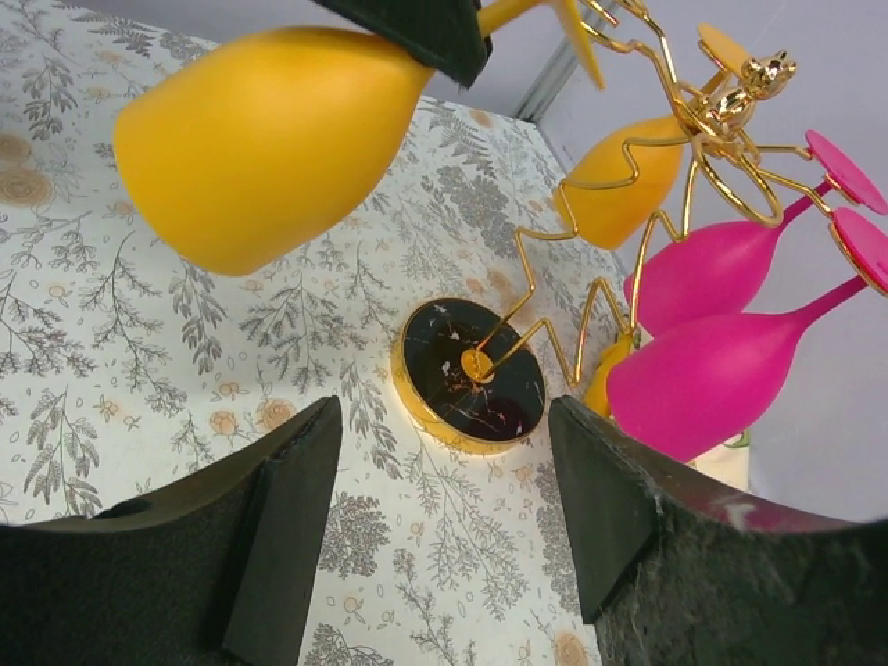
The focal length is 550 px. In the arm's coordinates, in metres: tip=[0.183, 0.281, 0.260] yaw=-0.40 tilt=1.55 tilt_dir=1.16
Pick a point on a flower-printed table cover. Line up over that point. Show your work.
Flower-printed table cover: pixel (146, 364)
Where the gripper would land: (253, 602)
Error right in the image ≈ -0.105 m
Error up in the image ≈ 0.139 m
Image right, in the arm's axes = (cos(yaw), sin(yaw)) = (cos(-0.40), sin(-0.40)) = (0.921, -0.389)
Image up, in the arm's axes = (-sin(yaw), cos(yaw)) = (0.389, 0.921)
Move = error right × image right + error up × image up = -0.105 × (0.921, -0.389) + 0.139 × (0.389, 0.921) = (-0.043, 0.169) m
Goal = tip + move = (0.183, 0.281) + (-0.043, 0.169) = (0.140, 0.450) m
Distance to move = √((-0.043)² + 0.169²) = 0.174 m
Lined up before moving (within 0.02 m)? 0.174 ≥ 0.02, so no
